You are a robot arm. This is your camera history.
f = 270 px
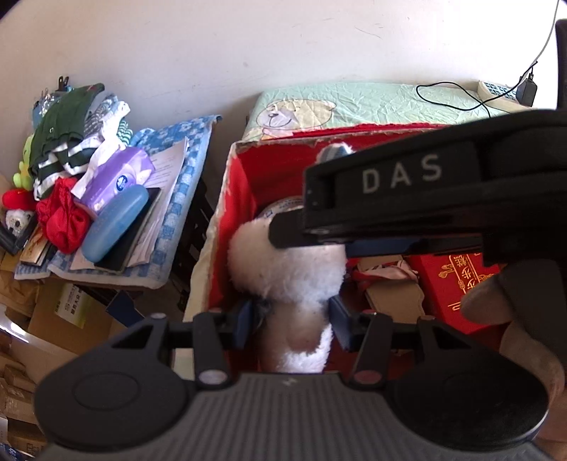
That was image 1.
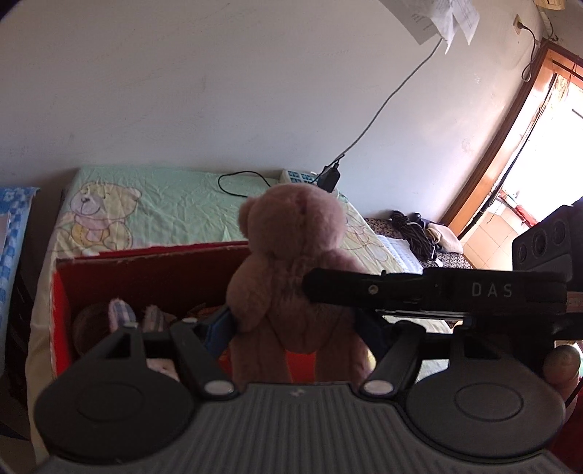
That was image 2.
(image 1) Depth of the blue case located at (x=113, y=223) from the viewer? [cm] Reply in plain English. It's 33.2 centimeters away.
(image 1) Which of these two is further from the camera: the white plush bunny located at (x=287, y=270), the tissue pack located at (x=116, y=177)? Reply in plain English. the tissue pack
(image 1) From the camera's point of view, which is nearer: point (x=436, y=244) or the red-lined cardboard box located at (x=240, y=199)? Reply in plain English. Point (x=436, y=244) sits closer.
